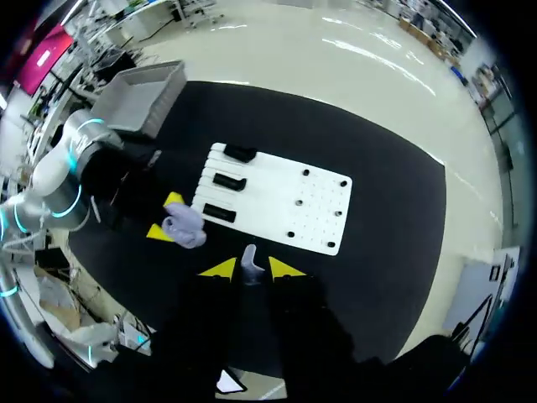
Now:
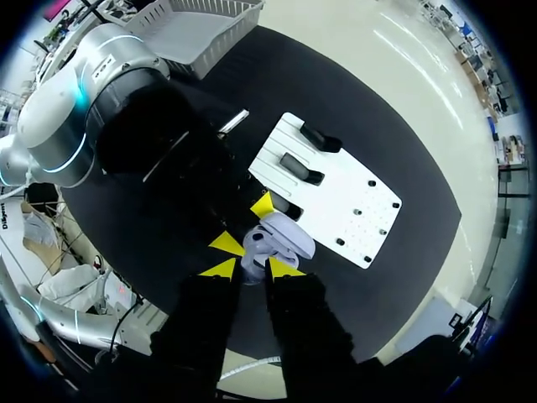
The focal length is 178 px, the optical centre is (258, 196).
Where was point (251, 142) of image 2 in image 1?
[194, 174]
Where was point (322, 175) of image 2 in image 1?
[246, 180]
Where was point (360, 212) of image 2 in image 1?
[302, 202]
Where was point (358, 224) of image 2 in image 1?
[306, 214]
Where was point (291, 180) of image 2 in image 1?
[228, 193]
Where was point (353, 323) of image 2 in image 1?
[351, 317]
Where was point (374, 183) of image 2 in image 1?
[308, 171]
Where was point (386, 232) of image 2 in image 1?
[343, 213]
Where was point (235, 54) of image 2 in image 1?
[174, 110]
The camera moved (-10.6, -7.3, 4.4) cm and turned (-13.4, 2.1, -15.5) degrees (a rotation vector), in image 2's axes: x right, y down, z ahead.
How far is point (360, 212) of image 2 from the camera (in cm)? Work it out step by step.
Same point in image 1: (302, 202)
Lens distortion: too large to triangulate
Estimated depth ≈ 27.0 cm
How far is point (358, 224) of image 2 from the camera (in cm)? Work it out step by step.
Same point in image 1: (306, 214)
Lens distortion: too large to triangulate
Estimated depth ≈ 28.0 cm
